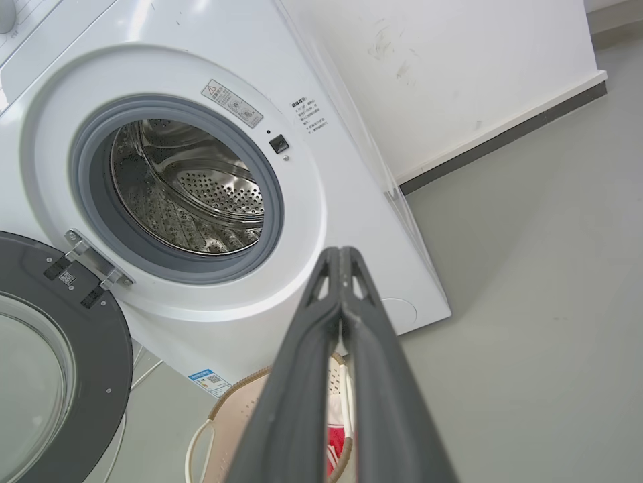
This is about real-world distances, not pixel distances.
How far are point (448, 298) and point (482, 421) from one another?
0.269 m

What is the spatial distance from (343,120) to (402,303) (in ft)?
1.171

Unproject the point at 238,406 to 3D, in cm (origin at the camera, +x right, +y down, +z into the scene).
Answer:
(-16.3, 32.7, 65.9)

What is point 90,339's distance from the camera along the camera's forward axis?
570 millimetres

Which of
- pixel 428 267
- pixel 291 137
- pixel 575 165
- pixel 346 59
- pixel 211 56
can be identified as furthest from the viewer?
pixel 346 59

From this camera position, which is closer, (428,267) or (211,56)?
(211,56)

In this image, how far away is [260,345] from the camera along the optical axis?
27.64 inches

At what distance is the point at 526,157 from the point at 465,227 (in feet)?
0.985

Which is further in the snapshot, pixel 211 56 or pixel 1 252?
pixel 1 252

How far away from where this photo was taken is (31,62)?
1.392ft

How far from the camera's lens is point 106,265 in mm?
620

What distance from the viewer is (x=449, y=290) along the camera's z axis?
734mm

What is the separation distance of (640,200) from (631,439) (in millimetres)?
471

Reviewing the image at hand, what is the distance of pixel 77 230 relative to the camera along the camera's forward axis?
1.926 ft

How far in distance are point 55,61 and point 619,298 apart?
90.4cm

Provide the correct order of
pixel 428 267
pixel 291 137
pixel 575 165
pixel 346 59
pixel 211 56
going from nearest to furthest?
pixel 211 56 < pixel 291 137 < pixel 428 267 < pixel 575 165 < pixel 346 59

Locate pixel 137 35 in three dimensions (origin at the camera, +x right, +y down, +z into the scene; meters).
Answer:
(-0.222, -0.248, 0.397)

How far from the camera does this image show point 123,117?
1.523 ft

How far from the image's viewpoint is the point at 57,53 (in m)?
0.416

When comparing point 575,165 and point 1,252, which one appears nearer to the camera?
point 1,252

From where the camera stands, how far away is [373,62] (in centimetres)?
91.6

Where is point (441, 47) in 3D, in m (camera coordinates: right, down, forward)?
(0.330, -0.537, 0.884)

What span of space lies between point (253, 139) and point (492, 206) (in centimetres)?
67.0
